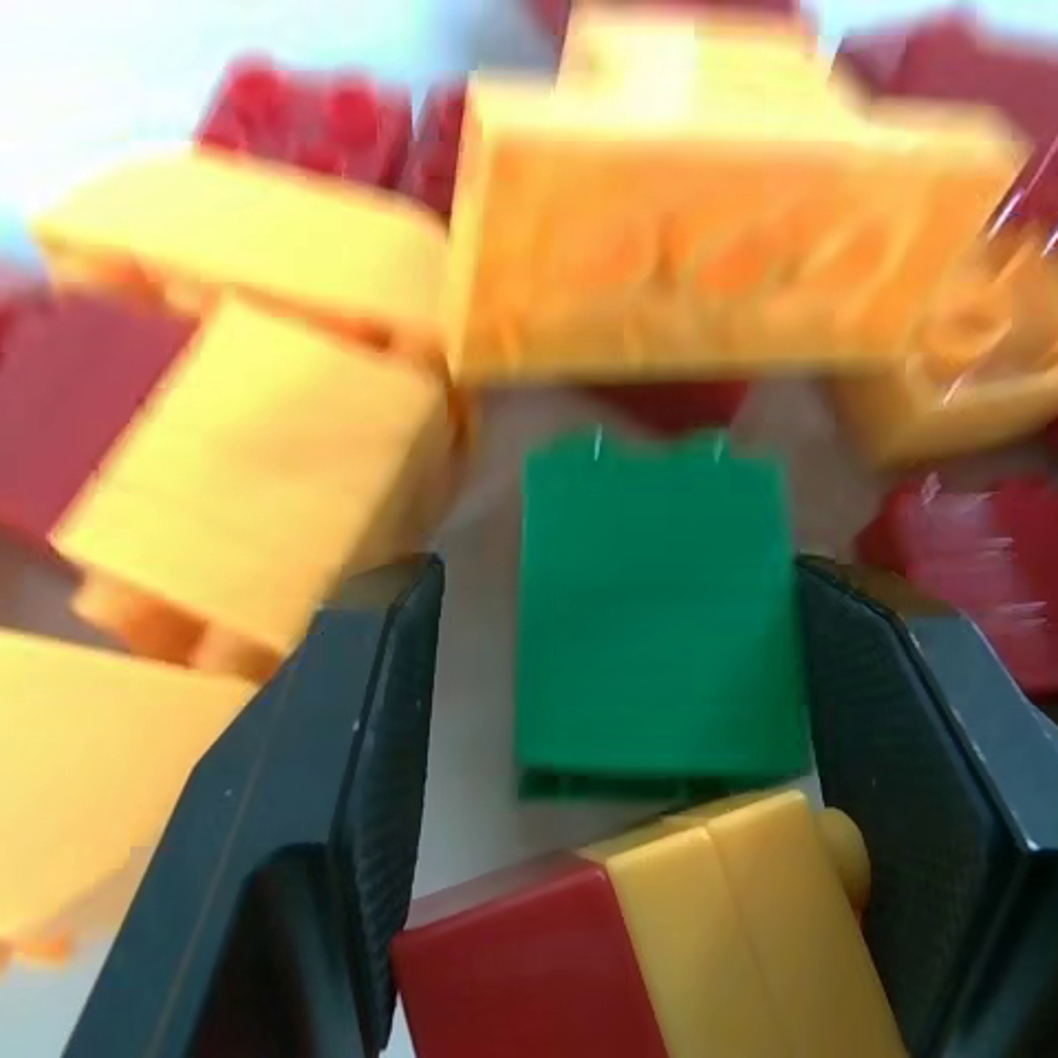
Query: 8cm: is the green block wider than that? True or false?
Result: False
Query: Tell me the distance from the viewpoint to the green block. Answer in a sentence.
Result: It's roughly 9.9cm from the lens.
